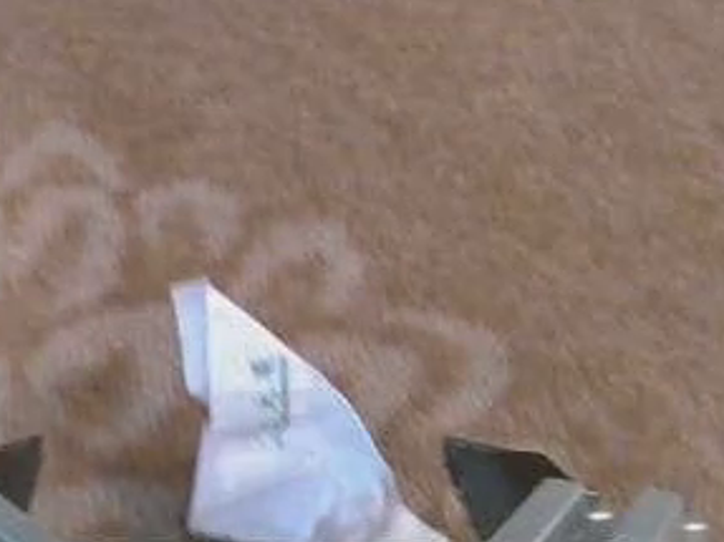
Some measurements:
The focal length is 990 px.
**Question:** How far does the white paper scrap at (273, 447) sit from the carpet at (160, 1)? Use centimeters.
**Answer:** I get 24.5 cm.

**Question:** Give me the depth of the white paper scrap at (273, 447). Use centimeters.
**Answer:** About 22.5 cm.

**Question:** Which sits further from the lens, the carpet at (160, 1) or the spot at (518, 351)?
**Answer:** The carpet at (160, 1) sits farther back.

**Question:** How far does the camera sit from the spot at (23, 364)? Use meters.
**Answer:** It's about 0.249 m away.

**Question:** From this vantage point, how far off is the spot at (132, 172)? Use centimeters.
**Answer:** 31.8 cm.

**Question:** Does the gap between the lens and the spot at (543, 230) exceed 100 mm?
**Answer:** Yes

